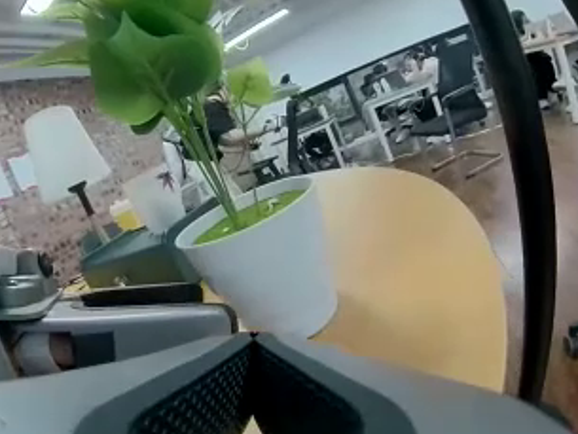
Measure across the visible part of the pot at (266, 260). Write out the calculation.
Actual size ≈ 7.7 cm
Opposite edges: (203, 276), (329, 251)
Apparent size = √((329 − 203)² + (276 − 251)²) = 128 px
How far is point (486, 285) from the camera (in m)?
0.154
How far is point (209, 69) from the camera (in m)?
0.150
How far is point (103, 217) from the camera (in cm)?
258.9
